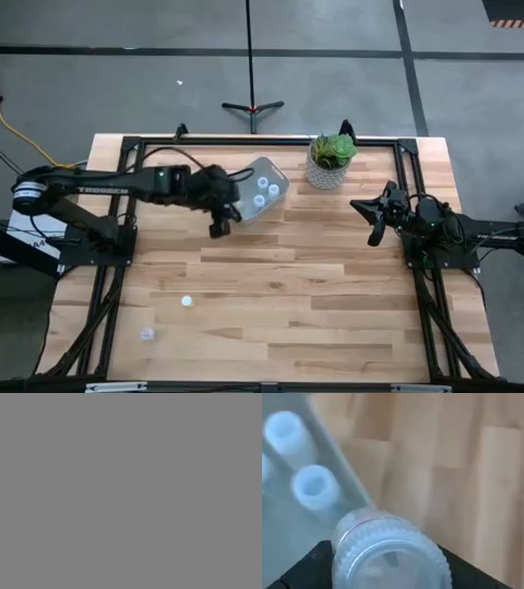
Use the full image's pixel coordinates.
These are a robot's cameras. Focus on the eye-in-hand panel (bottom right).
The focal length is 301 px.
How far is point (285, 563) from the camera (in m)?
0.283
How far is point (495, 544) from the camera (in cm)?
27.4
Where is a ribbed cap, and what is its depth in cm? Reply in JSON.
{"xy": [341, 573], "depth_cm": 8.5}
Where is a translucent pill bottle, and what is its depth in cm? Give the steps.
Location: (391, 585)
Edges: (332, 574), (451, 580)
Apparent size = √((451 − 332)² + (580 − 574)²) = 119 px
Real size ≈ 3.3 cm
Depth = focal length × real size ÷ apparent size = 301 × 3.3 ÷ 119 = 8.3 cm
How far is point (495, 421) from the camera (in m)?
0.309
